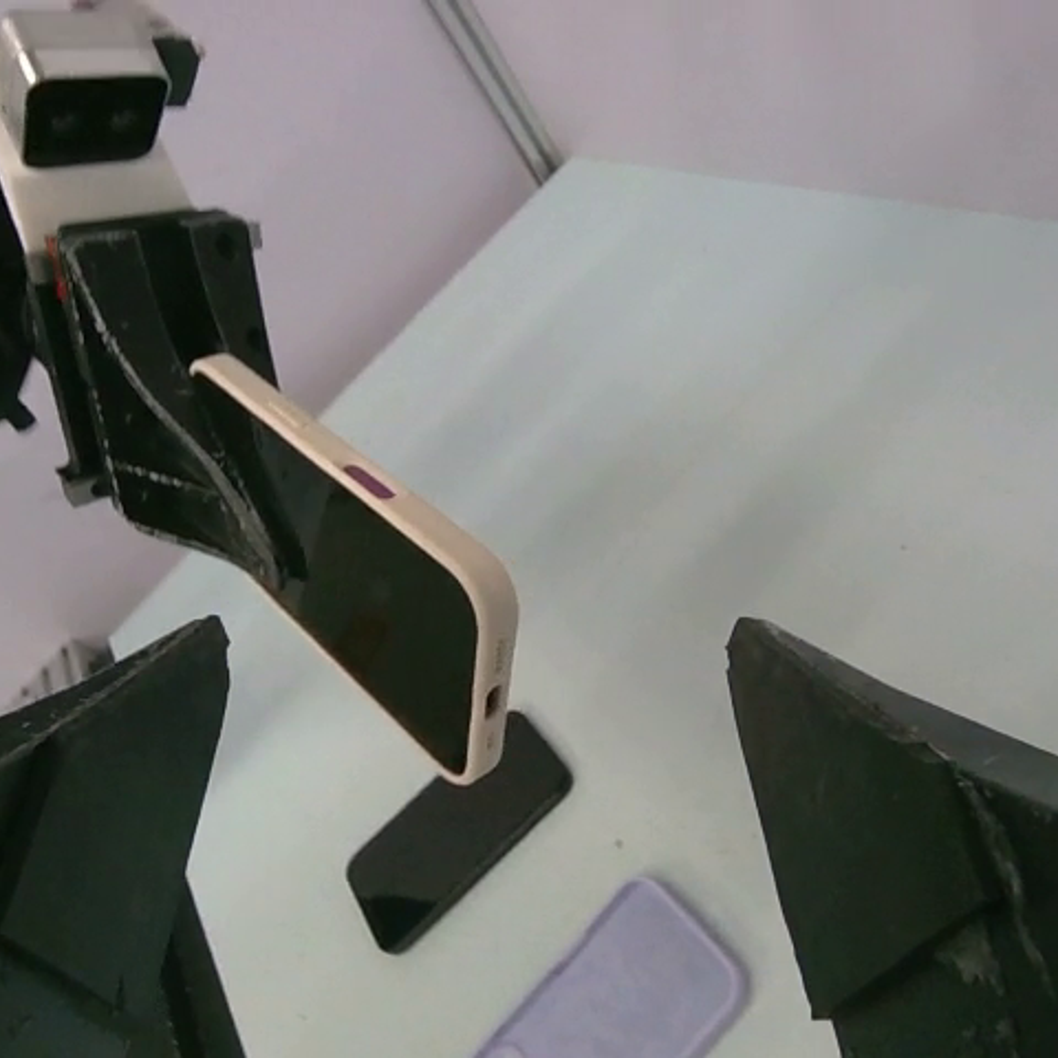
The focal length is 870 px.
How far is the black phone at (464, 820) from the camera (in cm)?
50.8
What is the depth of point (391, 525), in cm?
21.4
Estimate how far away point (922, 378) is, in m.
0.51
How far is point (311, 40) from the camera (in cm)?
78.8
